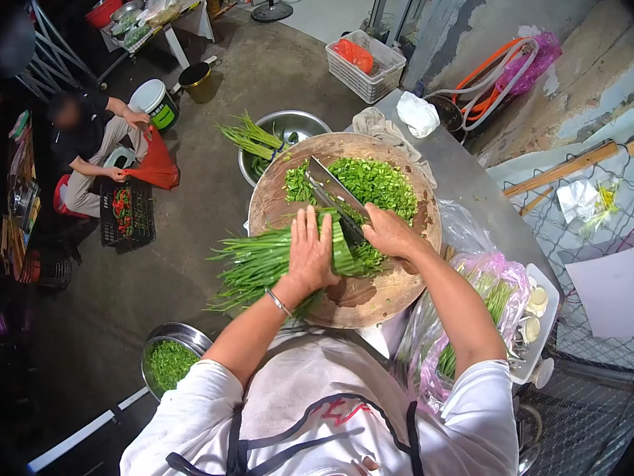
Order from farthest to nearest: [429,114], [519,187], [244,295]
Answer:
[519,187], [429,114], [244,295]

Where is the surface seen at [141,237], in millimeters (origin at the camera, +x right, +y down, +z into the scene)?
(-1097, 6, 1243)

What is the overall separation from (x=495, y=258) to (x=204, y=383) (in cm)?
62.1

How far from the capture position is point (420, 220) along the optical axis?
57.5 centimetres

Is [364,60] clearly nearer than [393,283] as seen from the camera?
No

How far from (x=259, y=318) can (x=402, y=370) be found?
41.7cm

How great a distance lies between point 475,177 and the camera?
0.697 m

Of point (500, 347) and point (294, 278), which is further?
point (294, 278)

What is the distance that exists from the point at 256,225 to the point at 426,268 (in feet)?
1.219

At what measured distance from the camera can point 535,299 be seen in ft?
1.853

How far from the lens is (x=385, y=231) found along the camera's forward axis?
1.368ft

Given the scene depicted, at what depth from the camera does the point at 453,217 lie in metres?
0.632

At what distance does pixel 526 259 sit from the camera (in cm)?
67.8

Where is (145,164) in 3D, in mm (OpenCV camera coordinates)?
(-1033, -433, 1157)

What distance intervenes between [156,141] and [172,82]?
756 mm

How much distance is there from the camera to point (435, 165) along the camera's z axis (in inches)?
28.11

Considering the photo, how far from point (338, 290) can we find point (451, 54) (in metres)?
1.471

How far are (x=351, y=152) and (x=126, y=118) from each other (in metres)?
1.273

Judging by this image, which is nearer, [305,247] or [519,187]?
[305,247]

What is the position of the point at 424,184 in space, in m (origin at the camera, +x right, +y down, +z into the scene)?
(0.278, -0.139, 0.585)

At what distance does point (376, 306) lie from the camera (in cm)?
54.3

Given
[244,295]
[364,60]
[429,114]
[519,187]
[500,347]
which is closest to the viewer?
[500,347]

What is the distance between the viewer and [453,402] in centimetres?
22.8
